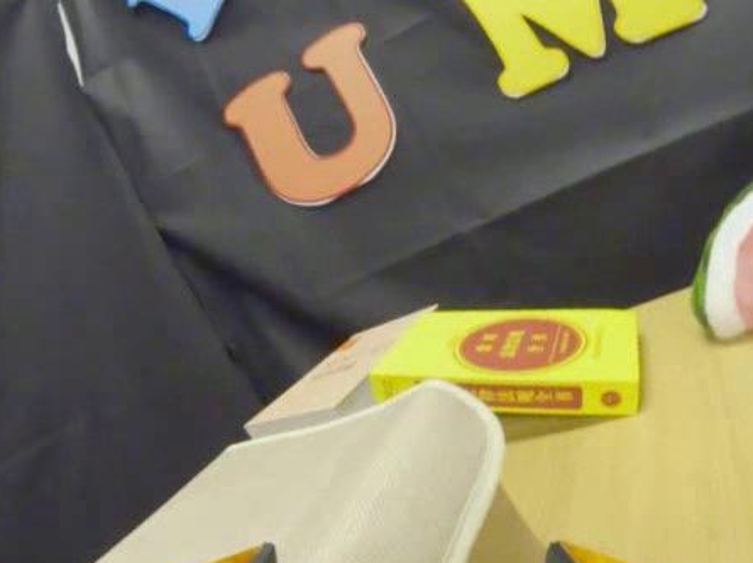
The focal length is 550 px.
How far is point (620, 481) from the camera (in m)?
0.37
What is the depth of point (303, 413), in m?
0.55
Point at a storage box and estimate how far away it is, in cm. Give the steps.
Position in the image: (535, 359)
Edge pixels: (378, 362), (638, 362)
Span in pixels = 638 - 378 = 260 px
Real span ≈ 25.4 cm
Distance from the camera = focal length * real span / span in pixels = 550 * 25.4 / 260 = 53.7 cm
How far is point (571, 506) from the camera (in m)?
0.36
